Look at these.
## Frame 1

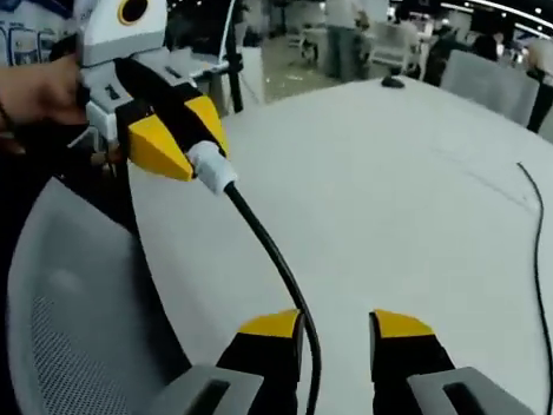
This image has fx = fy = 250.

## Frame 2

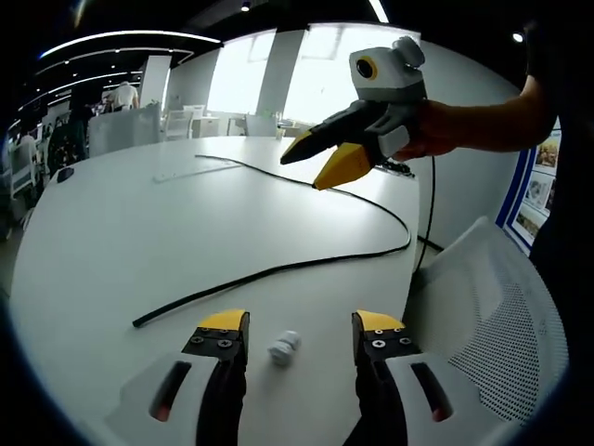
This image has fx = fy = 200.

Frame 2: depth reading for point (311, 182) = 62.1 cm
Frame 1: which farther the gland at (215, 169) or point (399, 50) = point (399, 50)
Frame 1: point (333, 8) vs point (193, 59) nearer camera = point (193, 59)
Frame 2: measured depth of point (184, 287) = 19.2 cm
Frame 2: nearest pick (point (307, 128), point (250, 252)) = point (250, 252)
